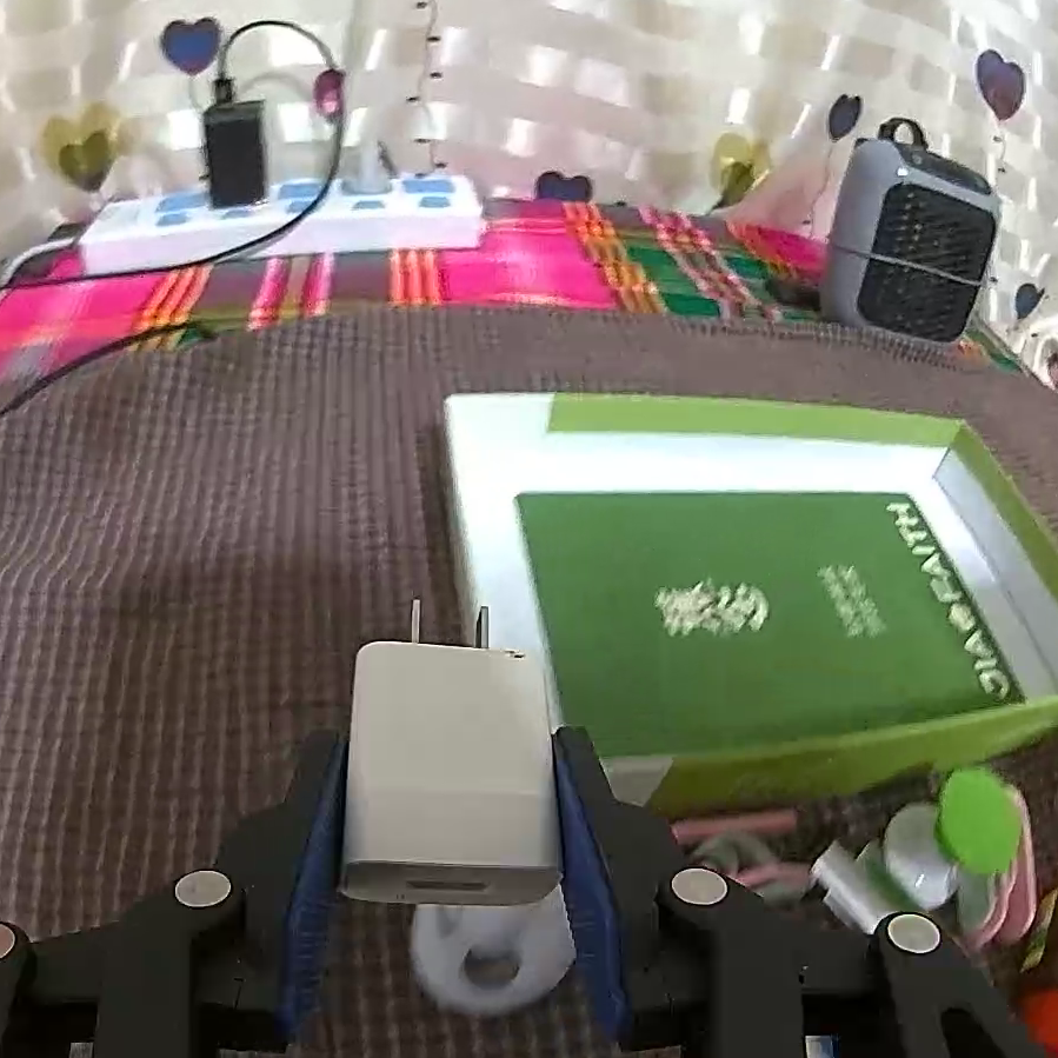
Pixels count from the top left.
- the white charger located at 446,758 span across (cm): 3.0
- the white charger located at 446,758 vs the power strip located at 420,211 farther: power strip
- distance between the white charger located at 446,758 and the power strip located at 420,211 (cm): 38.6
